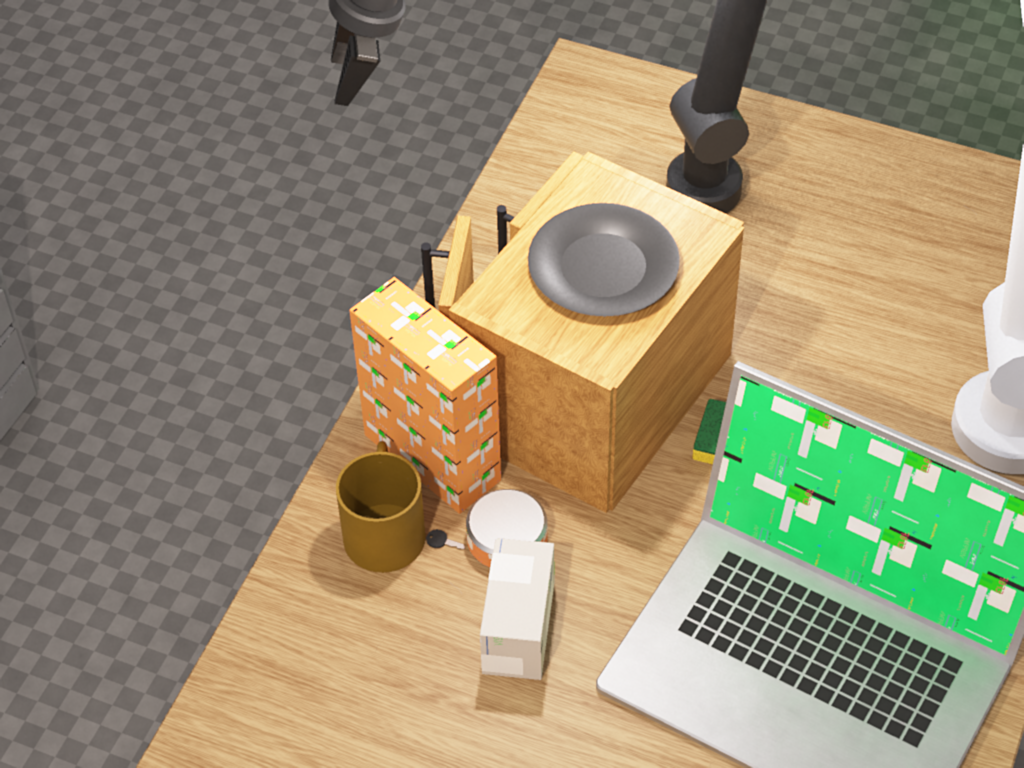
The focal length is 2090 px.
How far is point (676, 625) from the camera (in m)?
2.12
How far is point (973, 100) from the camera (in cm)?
382.7
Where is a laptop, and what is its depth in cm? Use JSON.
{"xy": [831, 595], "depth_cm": 213.4}
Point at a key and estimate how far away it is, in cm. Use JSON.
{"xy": [441, 540], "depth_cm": 219.4}
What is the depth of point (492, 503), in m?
2.18
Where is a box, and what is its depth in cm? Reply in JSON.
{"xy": [428, 393], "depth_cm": 209.6}
